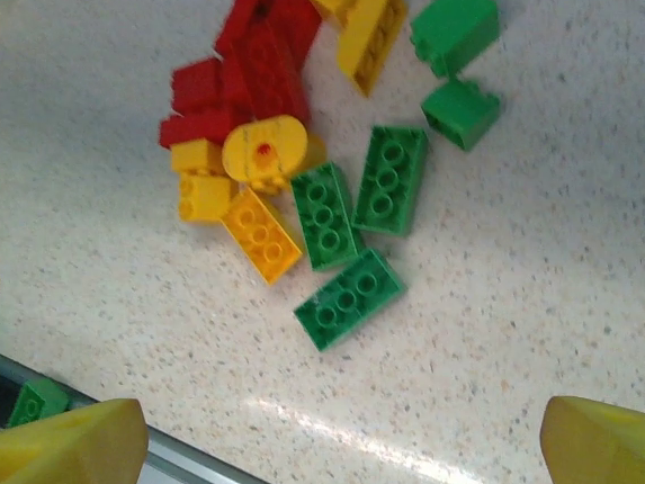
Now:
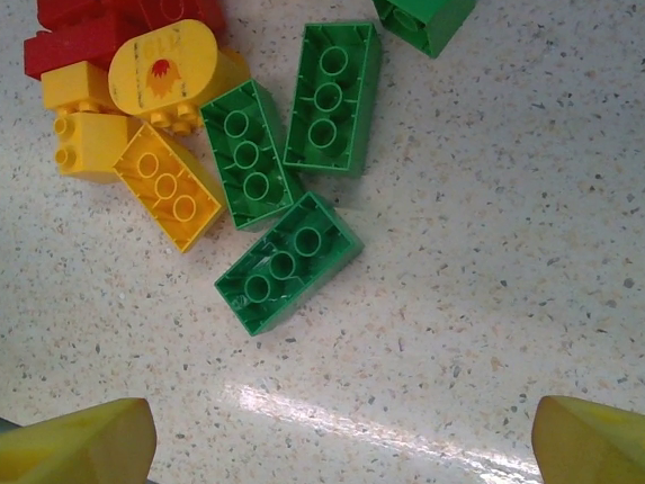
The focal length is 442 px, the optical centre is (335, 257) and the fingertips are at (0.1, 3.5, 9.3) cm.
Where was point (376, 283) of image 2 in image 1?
[415, 318]
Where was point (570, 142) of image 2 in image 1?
[566, 222]
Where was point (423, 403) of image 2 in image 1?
[447, 412]
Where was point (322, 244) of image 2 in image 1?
[376, 287]
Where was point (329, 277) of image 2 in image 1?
[379, 311]
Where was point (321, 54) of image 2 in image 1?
[383, 145]
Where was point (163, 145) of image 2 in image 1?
[260, 204]
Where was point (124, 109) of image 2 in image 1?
[233, 177]
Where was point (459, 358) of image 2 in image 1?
[477, 379]
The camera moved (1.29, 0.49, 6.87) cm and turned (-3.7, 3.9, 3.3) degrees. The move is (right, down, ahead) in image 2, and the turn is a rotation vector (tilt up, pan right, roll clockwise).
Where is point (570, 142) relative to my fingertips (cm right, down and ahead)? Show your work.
In image 1: (566, 222)
Lens distortion: small
With the camera's turn undone = (566, 222) rotated by (3.7, -3.9, -3.3) degrees = (528, 183)
Disparity in x = 528 - 570 = -42 px
Pixels from centre = 528 - 335 = 193 px
Depth = (focal length × move right - pixels from centre × move ahead) / disparity = (442 × 1.29 - 193 × 6.87) / (-42) = (570.18 - 1325.91) / (-42) = -755.73 / (-42) = 18.0 cm
Right of the camera = (x - centre x) × depth / focal length = (570 - 335) × 18.0 / 442 = 9.6 cm
Down from the camera = (y - centre y) × depth / focal length = (142 - 257) × 18.0 / 442 = -4.7 cm
From the fingertips = (right, down, depth) - fingertips = (9.6, -4.7, 18.0) - (0.1, 3.5, 9.3) = (9.5, -8.2, 8.7) cm
Is that point where the fingertips would close? no
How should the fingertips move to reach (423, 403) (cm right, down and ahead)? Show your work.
In image 1: (447, 412)
Lens distortion: small
With the camera's turn undone = (447, 412) rotated by (3.7, -3.9, -3.3) degrees = (421, 373)
Disparity in y = 373 - 403 = -30 px
Pixels from centre = 373 - 257 = 116 px
Depth = (focal length × move down - pixels from centre × move ahead) / disparity = (442 × 0.49 - 116 × 6.87) / (-30) = (216.58 - 796.92) / (-30) = -580.34 / (-30) = 19.3 cm
Right of the camera = (x - centre x) × depth / focal length = (423 - 335) × 19.3 / 442 = 3.8 cm
Down from the camera = (y - centre y) × depth / focal length = (403 - 257) × 19.3 / 442 = 6.4 cm
From the fingertips = (right, down, depth) - fingertips = (3.8, 6.4, 19.3) - (0.1, 3.5, 9.3) = (3.7, 2.9, 10.0) cm
Is that point where the fingertips would close? no
